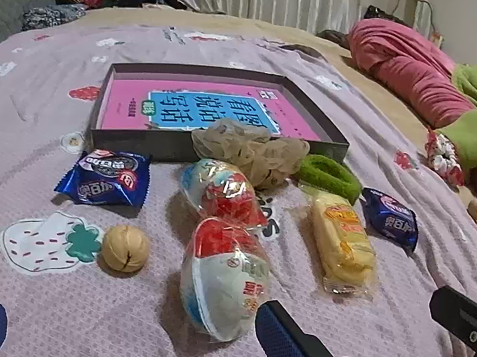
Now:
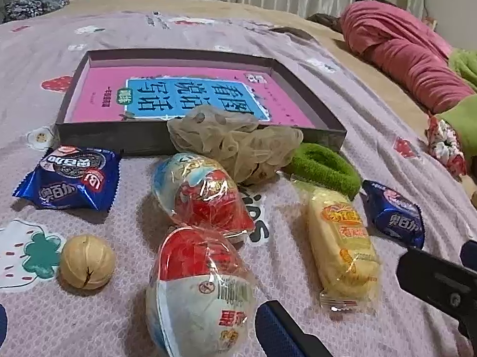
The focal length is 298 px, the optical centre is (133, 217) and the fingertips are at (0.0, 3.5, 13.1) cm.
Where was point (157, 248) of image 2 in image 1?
[189, 236]
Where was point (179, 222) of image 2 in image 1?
[206, 215]
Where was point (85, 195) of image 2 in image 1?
[121, 192]
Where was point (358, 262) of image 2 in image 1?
[356, 252]
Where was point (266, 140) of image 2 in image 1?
[278, 150]
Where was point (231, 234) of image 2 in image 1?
[248, 227]
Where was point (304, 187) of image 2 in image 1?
[310, 192]
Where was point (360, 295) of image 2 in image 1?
[358, 281]
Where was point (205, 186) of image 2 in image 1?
[228, 186]
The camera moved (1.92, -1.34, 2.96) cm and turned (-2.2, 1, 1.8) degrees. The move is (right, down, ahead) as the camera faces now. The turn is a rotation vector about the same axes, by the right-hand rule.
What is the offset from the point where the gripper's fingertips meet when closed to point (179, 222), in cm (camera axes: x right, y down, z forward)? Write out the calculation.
Match in image 1: (206, 215)
Lens distortion: small
With the camera's turn undone = (206, 215) rotated by (2.2, -1, -1.8) degrees = (200, 201)
Parallax in x = 200 - 179 = 21 px
Pixels from centre = 200 - 133 = 67 px
Depth = (focal length * move right - pixels from centre * move ahead) / parallax = (298 * 1.92 - 67 * 2.96) / 21 = (572.16 - 198.32) / 21 = 373.84 / 21 = 17.8 cm
Right of the camera = (x - centre x) * depth / focal length = (179 - 133) * 17.8 / 298 = 2.7 cm
Down from the camera = (y - centre y) * depth / focal length = (222 - 217) * 17.8 / 298 = 0.3 cm
Offset = (right, down, depth) - fingertips = (2.7, 0.3, 17.8) - (0.0, 3.5, 13.1) = (2.7, -3.2, 4.7) cm
Would closing now pinch that exact spot? no
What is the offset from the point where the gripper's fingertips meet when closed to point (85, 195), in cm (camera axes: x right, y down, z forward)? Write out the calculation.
Match in image 1: (121, 192)
Lens distortion: small
With the camera's turn undone = (121, 192) rotated by (2.2, -1, -1.8) degrees = (115, 181)
Parallax in x = 115 - 85 = 30 px
Pixels from centre = 115 - 133 = -18 px
Depth = (focal length * move right - pixels from centre * move ahead) / parallax = (298 * 1.92 - (-18) * 2.96) / 30 = (572.16 - (-53.28)) / 30 = 625.44 / 30 = 20.8 cm
Right of the camera = (x - centre x) * depth / focal length = (85 - 133) * 20.8 / 298 = -3.4 cm
Down from the camera = (y - centre y) * depth / focal length = (195 - 217) * 20.8 / 298 = -1.5 cm
Offset = (right, down, depth) - fingertips = (-3.4, -1.5, 20.8) - (0.0, 3.5, 13.1) = (-3.4, -5.0, 7.7) cm
Would closing now pinch that exact spot? no
